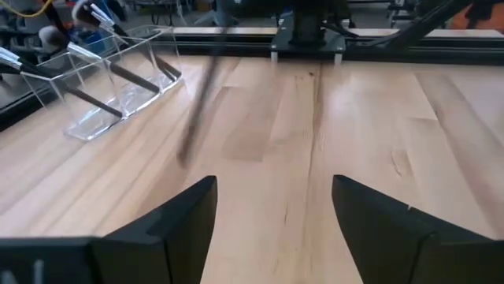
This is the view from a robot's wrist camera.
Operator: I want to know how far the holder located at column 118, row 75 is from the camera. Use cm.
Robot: Depth: 31.6 cm.
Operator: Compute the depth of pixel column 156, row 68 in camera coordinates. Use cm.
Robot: Its depth is about 36.2 cm.
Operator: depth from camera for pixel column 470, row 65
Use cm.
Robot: Depth: 39.1 cm.
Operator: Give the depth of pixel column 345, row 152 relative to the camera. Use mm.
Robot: Its depth is about 259 mm.
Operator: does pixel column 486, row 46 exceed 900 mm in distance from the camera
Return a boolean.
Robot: False
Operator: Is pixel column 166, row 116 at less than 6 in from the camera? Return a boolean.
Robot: False
